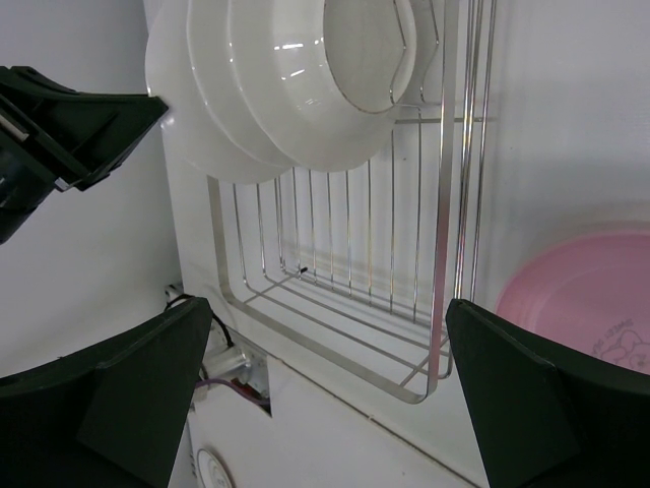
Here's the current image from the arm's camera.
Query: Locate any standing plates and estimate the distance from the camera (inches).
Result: (305, 81), 10.1 inches
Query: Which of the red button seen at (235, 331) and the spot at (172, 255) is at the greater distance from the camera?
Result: The camera can't see the red button from here.
